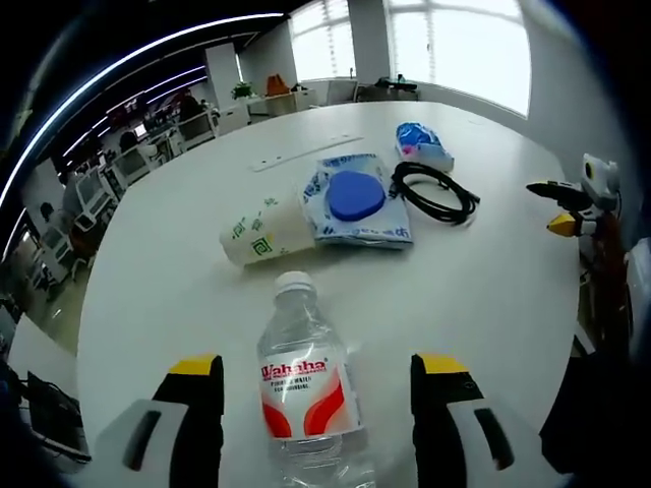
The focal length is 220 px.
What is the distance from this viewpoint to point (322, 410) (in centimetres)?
8.5

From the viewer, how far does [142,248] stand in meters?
0.29

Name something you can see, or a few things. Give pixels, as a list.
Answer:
- clear plastic water bottle [304,402]

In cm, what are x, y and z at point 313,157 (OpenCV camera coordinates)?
(-1.6, -21.0, 42.3)

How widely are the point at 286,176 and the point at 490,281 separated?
1.182 feet

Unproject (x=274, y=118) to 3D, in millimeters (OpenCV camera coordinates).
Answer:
(-224, -652, 851)

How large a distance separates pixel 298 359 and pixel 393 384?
0.09 m

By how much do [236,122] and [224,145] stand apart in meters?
2.60

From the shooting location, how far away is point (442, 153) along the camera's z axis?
12.54 inches

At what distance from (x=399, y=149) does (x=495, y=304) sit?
357 mm

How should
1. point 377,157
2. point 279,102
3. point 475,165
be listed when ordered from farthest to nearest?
point 279,102
point 475,165
point 377,157

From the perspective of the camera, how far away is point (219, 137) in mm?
767

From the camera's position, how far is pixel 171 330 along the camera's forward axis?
0.594 feet

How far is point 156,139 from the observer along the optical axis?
201.3cm

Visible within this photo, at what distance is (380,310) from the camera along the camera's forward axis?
0.592 ft

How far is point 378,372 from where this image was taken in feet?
0.47

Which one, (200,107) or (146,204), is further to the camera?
(200,107)

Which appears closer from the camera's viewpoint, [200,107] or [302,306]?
[302,306]
